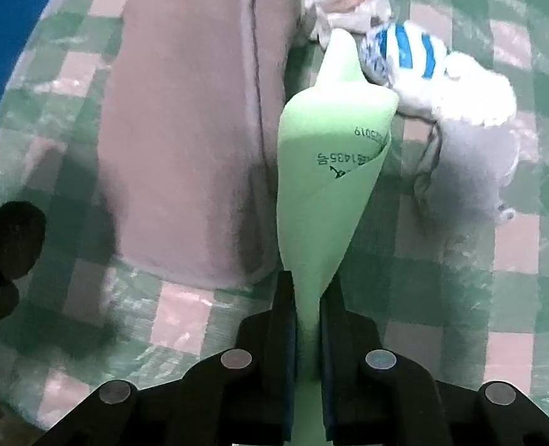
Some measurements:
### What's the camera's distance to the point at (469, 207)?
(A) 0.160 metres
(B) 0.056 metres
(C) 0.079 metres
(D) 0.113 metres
(A)

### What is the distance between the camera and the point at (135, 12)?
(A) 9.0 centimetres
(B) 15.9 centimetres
(B)

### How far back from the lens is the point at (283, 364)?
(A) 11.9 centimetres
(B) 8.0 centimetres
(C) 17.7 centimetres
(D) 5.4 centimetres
(B)

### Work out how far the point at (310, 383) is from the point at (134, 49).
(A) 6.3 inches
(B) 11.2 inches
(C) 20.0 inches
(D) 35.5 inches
(A)

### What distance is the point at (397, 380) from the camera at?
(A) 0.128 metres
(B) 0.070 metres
(B)

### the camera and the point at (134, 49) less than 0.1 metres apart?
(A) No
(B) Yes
(A)

